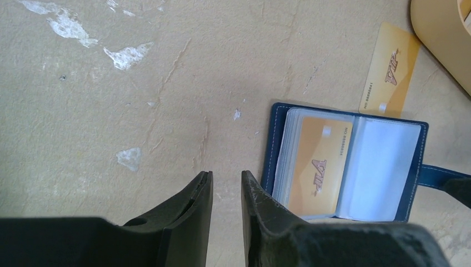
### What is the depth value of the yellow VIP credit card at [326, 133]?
The depth is 7.9 in.

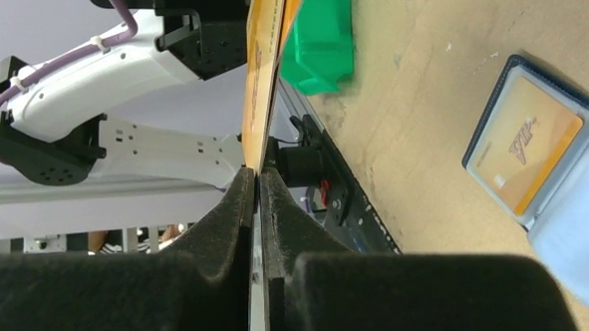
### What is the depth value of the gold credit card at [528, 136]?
The depth is 11.3 in.

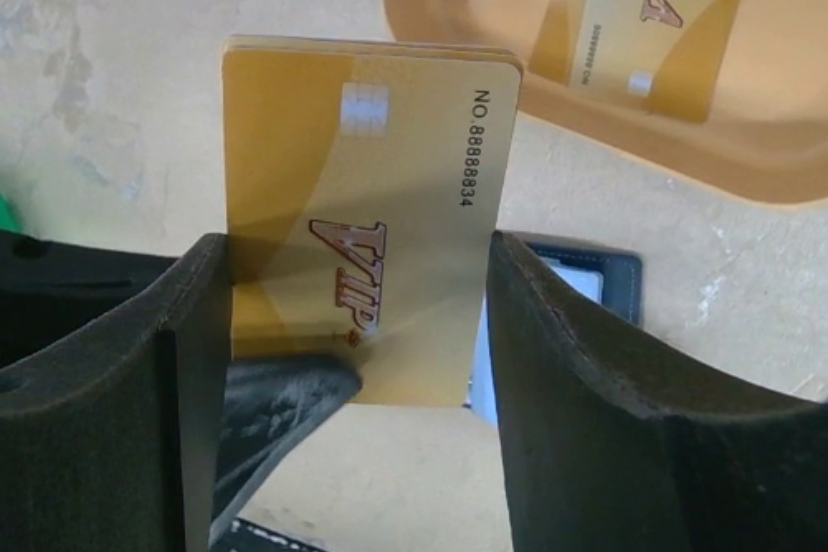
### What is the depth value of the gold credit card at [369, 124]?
The depth is 5.3 in.

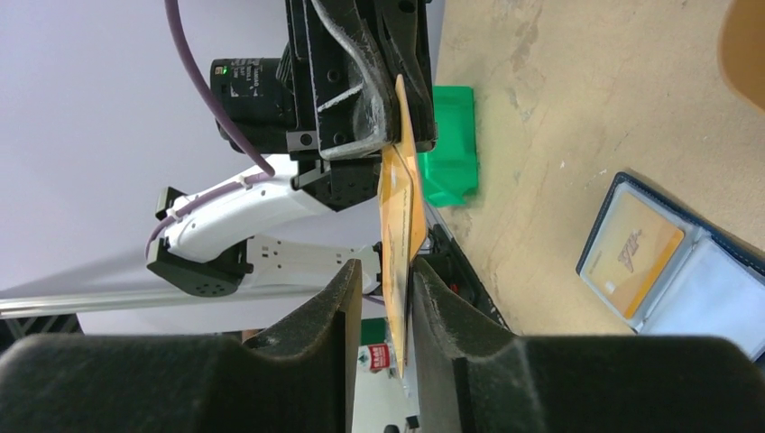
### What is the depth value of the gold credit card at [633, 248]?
The depth is 11.3 in.

